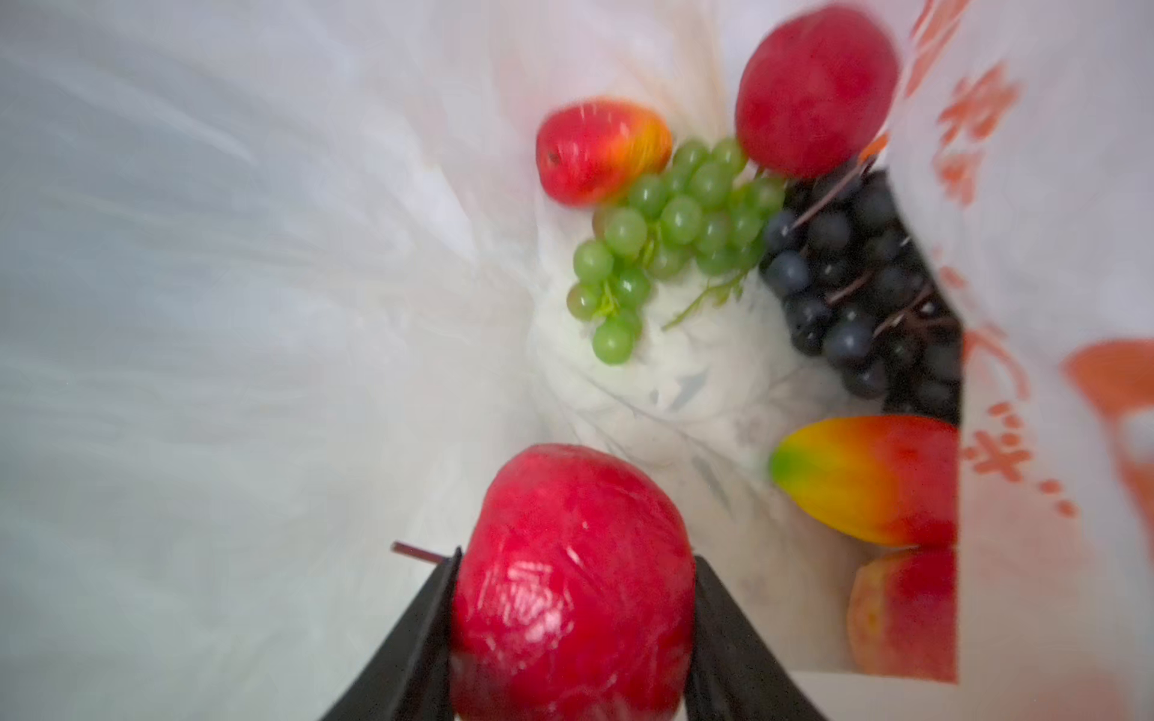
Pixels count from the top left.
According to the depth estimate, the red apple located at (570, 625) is 63 millimetres from the camera.
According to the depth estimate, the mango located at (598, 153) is 176 millimetres from the camera.
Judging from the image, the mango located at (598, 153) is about 66 millimetres long.
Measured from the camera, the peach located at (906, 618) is 136 millimetres away.
